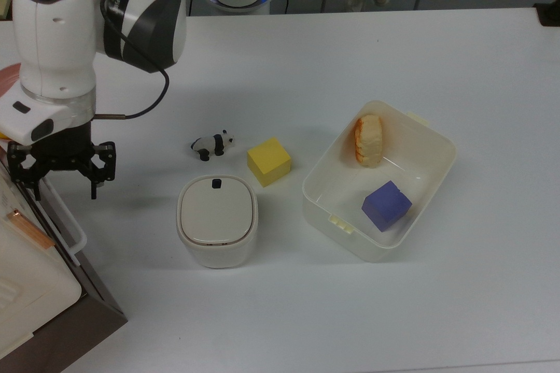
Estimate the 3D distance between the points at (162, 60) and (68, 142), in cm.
16.4
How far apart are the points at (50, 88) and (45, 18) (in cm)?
8.8
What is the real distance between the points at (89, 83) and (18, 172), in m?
0.192
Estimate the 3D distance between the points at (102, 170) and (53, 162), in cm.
8.1
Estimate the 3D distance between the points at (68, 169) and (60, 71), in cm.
19.3
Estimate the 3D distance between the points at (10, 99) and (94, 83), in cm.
9.7
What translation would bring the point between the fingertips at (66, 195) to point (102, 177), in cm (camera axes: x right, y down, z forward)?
6.3, -2.7, -1.4
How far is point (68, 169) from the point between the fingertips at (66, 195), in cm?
7.1
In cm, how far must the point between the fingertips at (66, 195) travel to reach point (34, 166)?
7.1
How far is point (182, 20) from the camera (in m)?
0.590
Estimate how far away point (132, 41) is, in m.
0.571
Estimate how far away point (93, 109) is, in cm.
60.0
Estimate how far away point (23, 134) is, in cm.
53.0
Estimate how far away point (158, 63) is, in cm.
59.7
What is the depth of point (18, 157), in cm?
63.3
